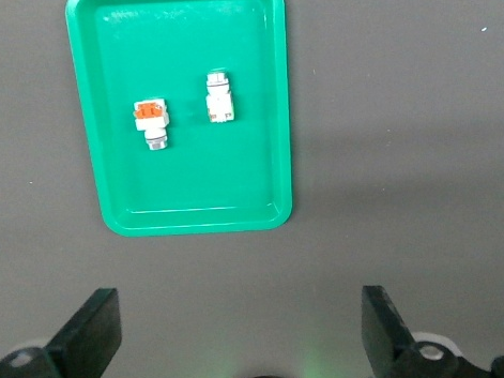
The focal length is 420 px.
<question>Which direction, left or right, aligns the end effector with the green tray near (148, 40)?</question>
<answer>left</answer>
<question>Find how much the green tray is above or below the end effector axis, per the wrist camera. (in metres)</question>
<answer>0.180m up</answer>
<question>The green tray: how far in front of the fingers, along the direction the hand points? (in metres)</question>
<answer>0.384m</answer>
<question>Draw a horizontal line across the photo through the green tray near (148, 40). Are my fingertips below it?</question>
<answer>yes</answer>
